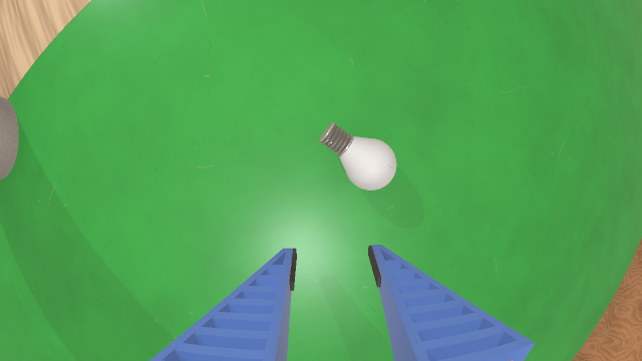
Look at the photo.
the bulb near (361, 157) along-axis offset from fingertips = 9 mm
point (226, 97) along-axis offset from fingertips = 30 mm
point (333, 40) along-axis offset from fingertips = 43 mm
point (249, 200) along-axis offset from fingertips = 19 mm
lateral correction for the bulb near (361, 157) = Right
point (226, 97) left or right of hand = Left
